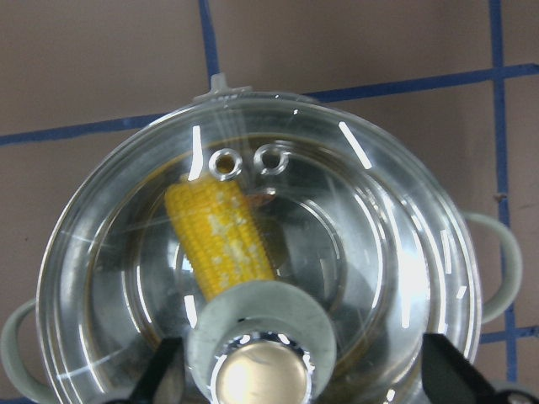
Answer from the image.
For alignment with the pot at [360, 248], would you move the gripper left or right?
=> right
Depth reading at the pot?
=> 11.5 in
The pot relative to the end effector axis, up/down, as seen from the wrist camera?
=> up 0.4 in
